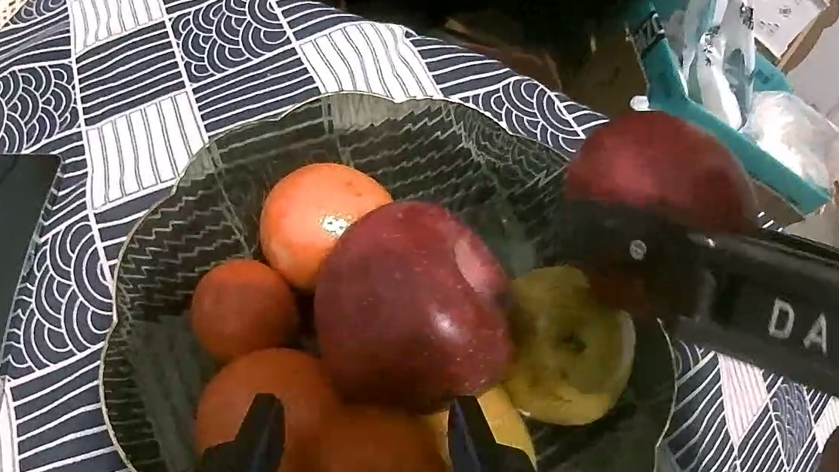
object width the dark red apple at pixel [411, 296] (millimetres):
61
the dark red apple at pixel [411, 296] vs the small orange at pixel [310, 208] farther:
small orange
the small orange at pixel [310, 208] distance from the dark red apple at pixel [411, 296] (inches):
3.1
